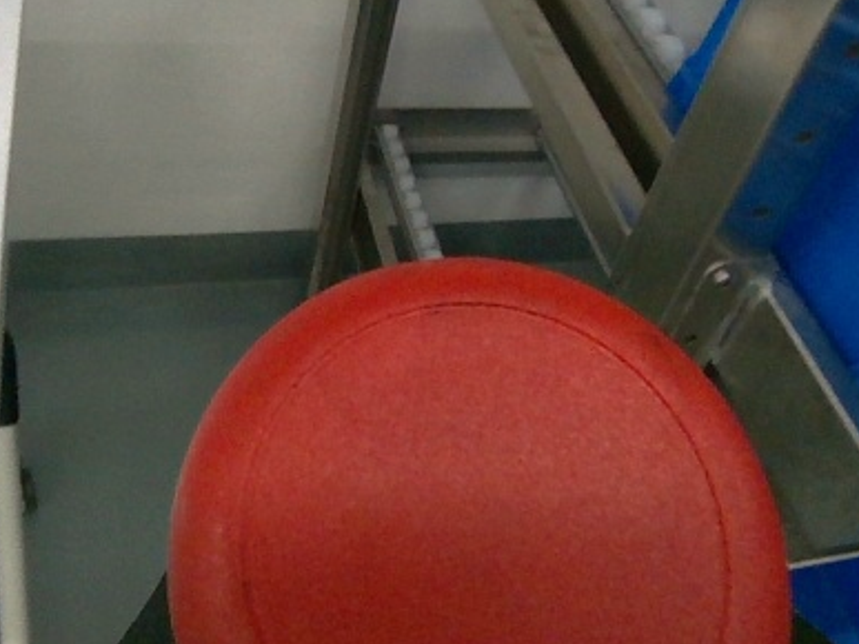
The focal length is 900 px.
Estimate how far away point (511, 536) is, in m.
0.067
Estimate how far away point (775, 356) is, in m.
0.516
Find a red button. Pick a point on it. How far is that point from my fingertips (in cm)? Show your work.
Where the fingertips would meet: pixel (421, 422), depth: about 10.0 cm
Red button: pixel (480, 498), depth: about 7.0 cm
Forward = object depth - fingertip depth = 7.0 - 10.0 = -3.0 cm
Right of the fingertips: about 0.2 cm
Down from the fingertips: about -0.1 cm
Distance = sqrt(forward^2 + right^2 + down^2) = sqrt((-3.0)^2 + 0.2^2 + (-0.1)^2) = 3.0 cm
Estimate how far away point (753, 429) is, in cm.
53.2
